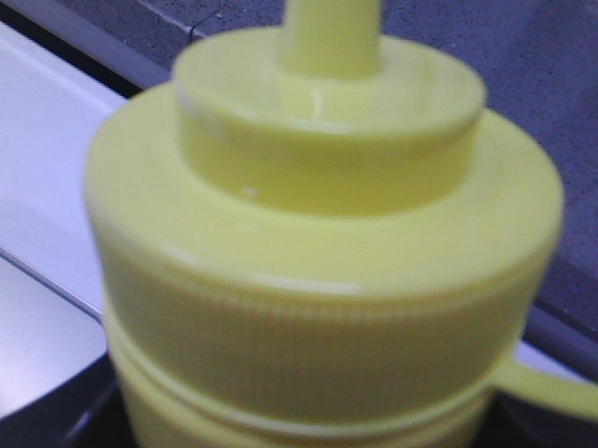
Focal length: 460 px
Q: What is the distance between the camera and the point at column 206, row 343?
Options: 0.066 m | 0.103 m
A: 0.066 m
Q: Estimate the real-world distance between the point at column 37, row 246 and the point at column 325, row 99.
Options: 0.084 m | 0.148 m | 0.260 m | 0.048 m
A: 0.260 m
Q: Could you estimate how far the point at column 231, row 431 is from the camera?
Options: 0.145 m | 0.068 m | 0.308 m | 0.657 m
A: 0.068 m
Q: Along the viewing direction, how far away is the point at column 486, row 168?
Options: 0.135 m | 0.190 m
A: 0.190 m
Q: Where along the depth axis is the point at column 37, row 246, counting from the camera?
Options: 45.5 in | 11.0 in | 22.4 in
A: 11.0 in
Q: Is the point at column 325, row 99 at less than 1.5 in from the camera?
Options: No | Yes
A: No
